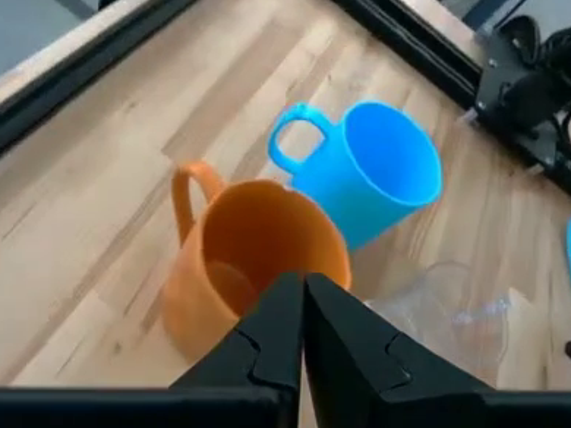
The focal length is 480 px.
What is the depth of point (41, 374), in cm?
26.2
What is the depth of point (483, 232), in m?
0.49
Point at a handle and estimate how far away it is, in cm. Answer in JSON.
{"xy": [195, 170], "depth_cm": 26.8}
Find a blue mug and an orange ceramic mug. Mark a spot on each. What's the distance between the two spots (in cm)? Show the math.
Blue mug: at (390, 169), depth ≈ 37.9 cm
Orange ceramic mug: at (264, 235), depth ≈ 30.4 cm
Difference in the image plane ≈ 11.2 cm
Depth difference = 37.9 − 30.4 = 7.5 cm
Total distance = √(difference in the image plane² + depth difference²) = √(11.2² + 7.5²) = 13.5 cm
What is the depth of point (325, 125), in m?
0.34
